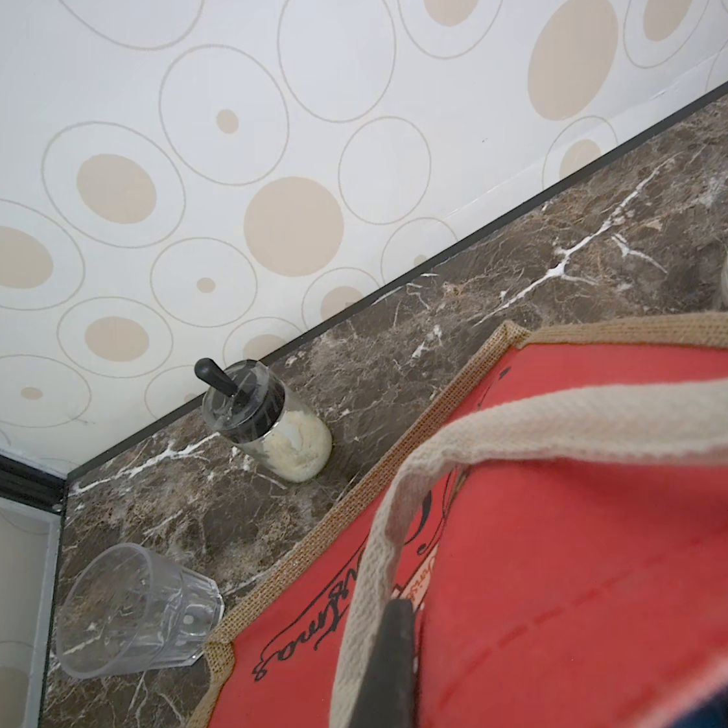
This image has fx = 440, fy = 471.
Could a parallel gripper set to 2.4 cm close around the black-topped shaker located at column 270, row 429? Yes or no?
No.
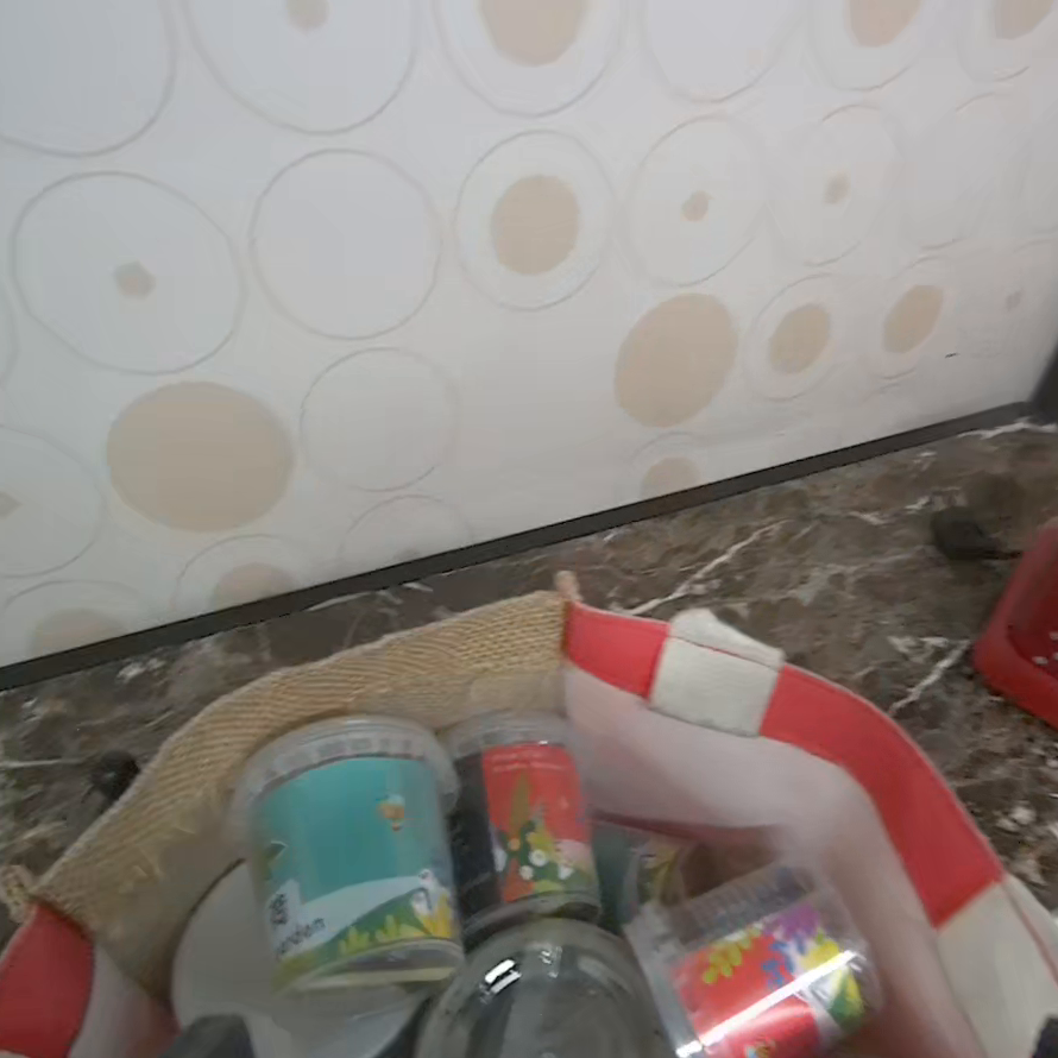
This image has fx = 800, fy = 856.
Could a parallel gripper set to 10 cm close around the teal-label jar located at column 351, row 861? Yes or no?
Yes.
